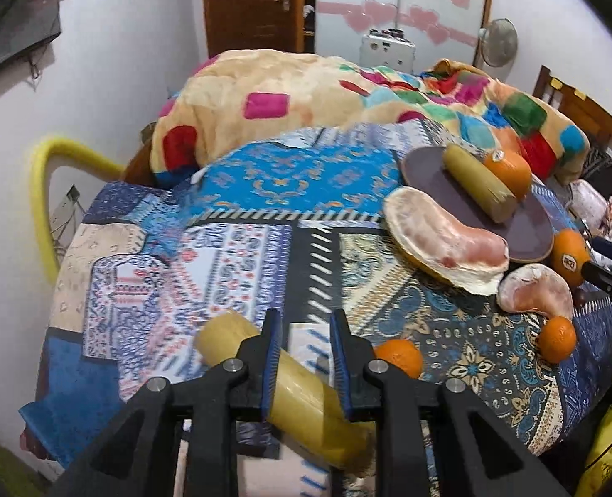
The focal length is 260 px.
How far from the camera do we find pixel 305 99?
1.524ft

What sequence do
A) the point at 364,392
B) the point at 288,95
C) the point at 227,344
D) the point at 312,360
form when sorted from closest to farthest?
the point at 364,392, the point at 227,344, the point at 312,360, the point at 288,95

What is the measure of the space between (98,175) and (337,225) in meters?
1.261

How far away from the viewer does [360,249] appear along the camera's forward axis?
19.4cm

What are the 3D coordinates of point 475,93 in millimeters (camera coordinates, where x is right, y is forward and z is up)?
(596, 626, 552)

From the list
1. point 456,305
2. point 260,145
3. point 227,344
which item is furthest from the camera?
point 260,145

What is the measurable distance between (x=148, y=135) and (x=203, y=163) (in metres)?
1.142

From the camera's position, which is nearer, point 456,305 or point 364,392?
point 364,392

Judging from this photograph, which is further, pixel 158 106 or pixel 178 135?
pixel 158 106

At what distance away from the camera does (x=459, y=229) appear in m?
0.163

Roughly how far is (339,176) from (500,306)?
193 mm

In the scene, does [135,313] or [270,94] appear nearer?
[135,313]

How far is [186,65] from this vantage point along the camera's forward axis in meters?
1.647

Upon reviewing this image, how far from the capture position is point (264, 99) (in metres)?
0.467

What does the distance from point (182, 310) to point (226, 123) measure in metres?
0.452

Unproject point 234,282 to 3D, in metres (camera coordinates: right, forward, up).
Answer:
(-0.050, 0.172, -0.024)

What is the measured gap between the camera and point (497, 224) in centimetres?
20.7

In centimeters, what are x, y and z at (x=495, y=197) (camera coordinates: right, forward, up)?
(17.8, 18.8, 4.9)

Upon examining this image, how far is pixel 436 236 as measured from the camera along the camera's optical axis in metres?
0.168

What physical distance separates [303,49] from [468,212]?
6.380 feet

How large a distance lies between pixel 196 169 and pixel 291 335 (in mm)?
501

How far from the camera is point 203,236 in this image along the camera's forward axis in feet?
0.668

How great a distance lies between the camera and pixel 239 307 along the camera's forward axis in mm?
160
